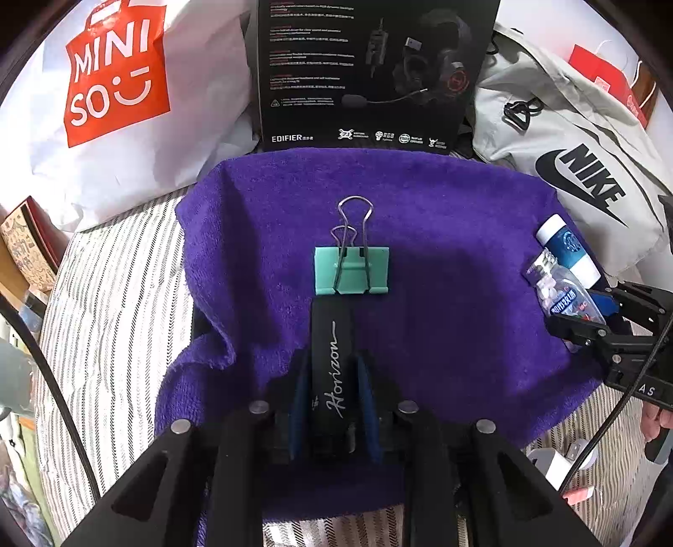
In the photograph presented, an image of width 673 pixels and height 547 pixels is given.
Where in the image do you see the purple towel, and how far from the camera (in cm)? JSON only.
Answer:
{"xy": [442, 219], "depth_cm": 18.7}

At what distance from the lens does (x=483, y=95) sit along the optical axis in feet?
0.618

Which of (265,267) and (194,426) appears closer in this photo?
(194,426)

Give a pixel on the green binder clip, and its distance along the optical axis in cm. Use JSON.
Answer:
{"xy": [351, 271], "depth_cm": 14.1}

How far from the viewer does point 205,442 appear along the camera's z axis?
6.4 cm

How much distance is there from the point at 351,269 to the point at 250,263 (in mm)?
59

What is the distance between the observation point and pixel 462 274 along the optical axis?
162 mm

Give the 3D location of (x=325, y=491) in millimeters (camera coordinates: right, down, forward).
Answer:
(-3, 93, 94)

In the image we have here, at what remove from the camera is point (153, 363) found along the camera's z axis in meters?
0.123

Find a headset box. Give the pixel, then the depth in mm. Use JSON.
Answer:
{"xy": [370, 71], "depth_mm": 160}

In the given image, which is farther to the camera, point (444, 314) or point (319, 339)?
point (444, 314)

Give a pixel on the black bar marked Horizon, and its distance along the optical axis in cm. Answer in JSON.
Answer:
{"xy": [332, 361], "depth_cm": 11.6}

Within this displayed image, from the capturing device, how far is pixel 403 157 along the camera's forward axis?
6.96 inches

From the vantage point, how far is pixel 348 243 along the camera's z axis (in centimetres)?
16.5

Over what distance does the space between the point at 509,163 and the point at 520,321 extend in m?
0.198

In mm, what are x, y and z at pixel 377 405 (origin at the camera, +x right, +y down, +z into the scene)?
(15, 38, 80)

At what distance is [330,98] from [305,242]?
14.2cm

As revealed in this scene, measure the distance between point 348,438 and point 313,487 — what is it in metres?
0.032

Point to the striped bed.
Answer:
(109, 303)

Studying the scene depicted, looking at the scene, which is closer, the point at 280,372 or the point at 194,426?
the point at 194,426

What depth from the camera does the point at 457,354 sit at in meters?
0.134

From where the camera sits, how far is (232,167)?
15.6 centimetres
